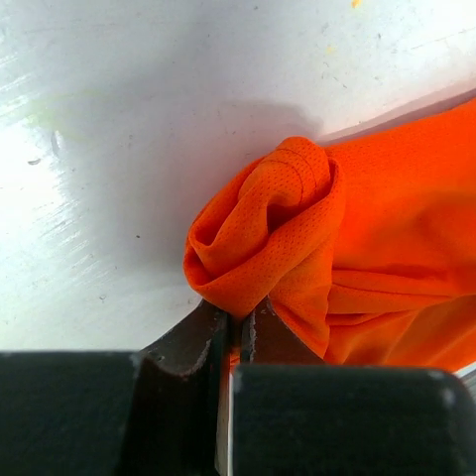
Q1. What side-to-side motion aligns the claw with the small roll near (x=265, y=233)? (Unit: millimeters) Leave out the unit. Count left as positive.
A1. -8

